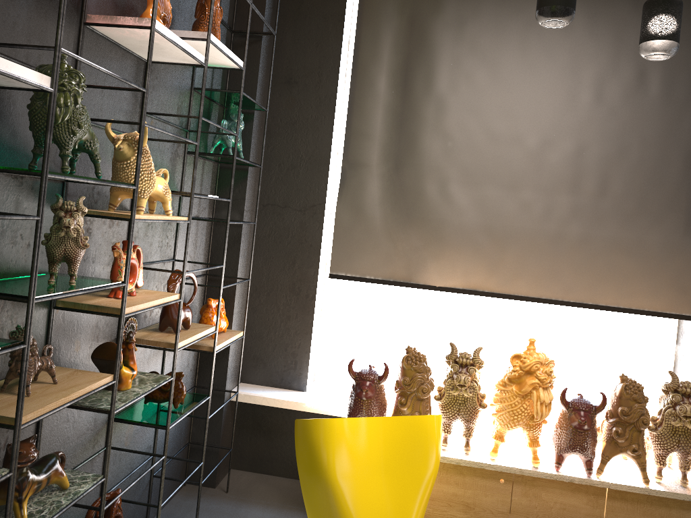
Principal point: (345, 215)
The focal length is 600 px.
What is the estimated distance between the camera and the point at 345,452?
93.1 inches

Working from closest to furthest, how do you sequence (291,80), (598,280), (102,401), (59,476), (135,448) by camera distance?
(59,476) < (102,401) < (135,448) < (598,280) < (291,80)

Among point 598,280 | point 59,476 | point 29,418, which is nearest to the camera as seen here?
point 29,418

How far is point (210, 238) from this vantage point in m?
3.57

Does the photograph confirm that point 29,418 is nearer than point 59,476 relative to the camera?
Yes

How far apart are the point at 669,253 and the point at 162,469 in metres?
2.99

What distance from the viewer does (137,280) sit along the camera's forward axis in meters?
2.41

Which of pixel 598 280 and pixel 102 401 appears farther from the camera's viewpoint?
pixel 598 280

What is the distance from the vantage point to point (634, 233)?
140 inches

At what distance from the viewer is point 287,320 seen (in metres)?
3.84

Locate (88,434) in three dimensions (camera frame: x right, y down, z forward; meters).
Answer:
(-1.05, 0.89, 2.43)

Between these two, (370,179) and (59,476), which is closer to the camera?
(59,476)

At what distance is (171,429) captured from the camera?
3290 mm

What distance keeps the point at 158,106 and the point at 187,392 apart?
1.44 metres

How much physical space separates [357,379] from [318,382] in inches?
41.1

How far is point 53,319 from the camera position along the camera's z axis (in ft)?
6.90

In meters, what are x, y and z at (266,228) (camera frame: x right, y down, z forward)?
(-0.51, 0.09, 3.87)

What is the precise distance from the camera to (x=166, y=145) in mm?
2867

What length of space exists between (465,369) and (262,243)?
1.54m

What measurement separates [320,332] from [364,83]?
5.55 feet

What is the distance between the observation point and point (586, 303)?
11.8 ft

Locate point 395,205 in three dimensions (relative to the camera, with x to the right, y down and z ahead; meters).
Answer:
(0.32, -0.07, 3.76)

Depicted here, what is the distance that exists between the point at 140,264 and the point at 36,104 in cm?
88
